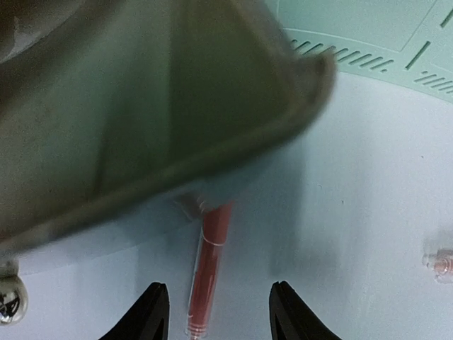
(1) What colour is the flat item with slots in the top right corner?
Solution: Pale mint green
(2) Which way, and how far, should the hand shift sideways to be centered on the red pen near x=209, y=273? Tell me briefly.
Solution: 0.5 centimetres left, more or less.
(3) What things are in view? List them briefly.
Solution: Red pen-like object, blurry grey-green object, pale green slotted item, shiny metal piece, clear pinkish tip, black gripper fingertips
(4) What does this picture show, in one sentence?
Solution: A gripper's two black fingertips point toward a red pen-like object on a white surface, with a blurry grey-green object close to the camera at the upper left.
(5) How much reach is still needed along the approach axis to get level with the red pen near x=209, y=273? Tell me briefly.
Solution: The red pen near x=209, y=273: 1.2 centimetres.
